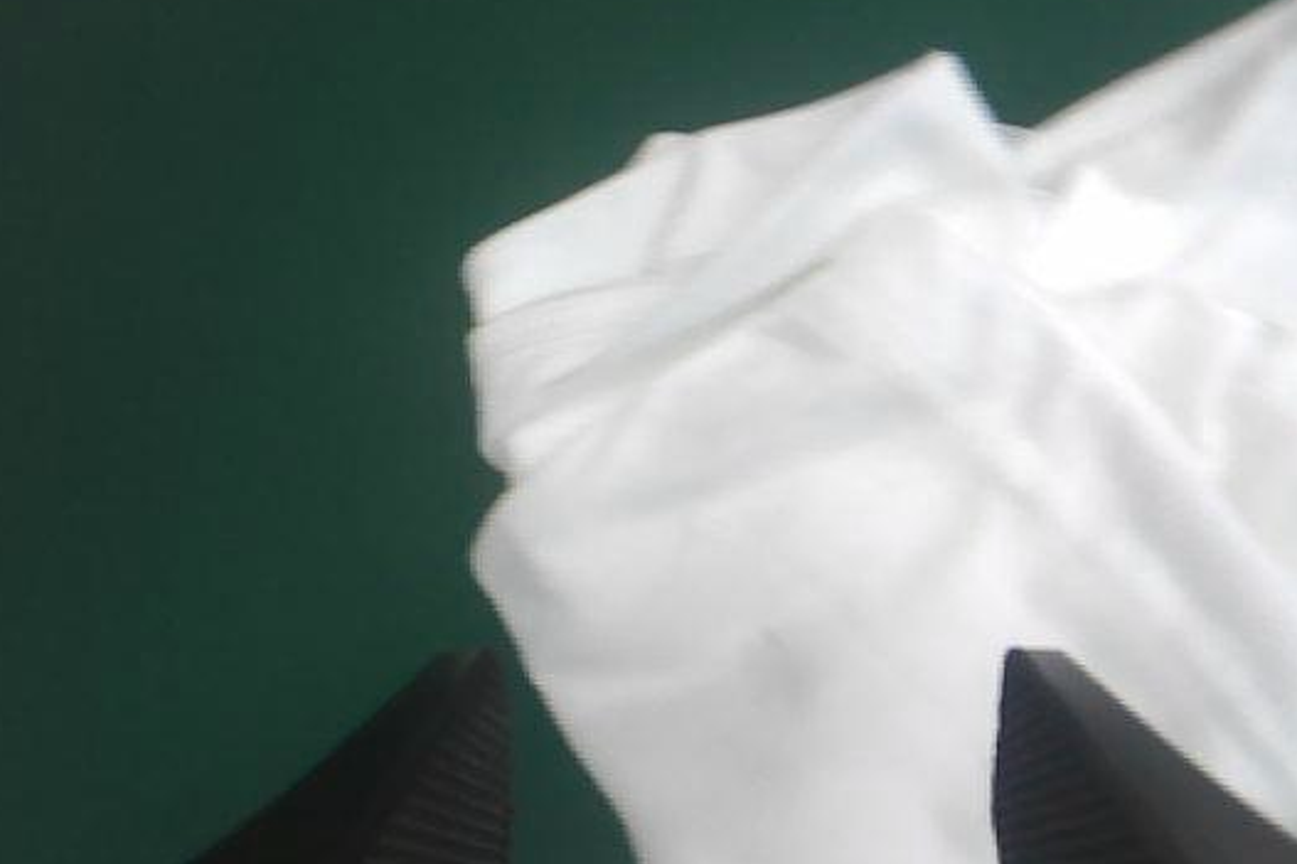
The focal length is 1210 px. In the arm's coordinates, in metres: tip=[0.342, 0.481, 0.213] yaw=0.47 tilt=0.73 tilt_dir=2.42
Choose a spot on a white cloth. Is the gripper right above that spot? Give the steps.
White cloth: pixel (887, 387)
Spot straight below the gripper: (923, 771)
Error right in the picture ≈ -0.004 m
Error up in the picture ≈ 0.072 m
Picture right, in the arm's axes = (cos(yaw), sin(yaw)) = (cos(0.47), sin(0.47)) = (0.892, 0.453)
Picture up, in the arm's axes = (-sin(yaw), cos(yaw)) = (-0.453, 0.892)
Move = error right × picture right + error up × picture up = -0.004 × (0.892, 0.453) + 0.072 × (-0.453, 0.892) = (-0.036, 0.062) m
Goal = tip + move = (0.342, 0.481) + (-0.036, 0.062) = (0.306, 0.543) m
Length of the move = √((-0.036)² + 0.062²) = 0.072 m
Lined up (within 0.02 m)? 0.072 ≥ 0.02, so no
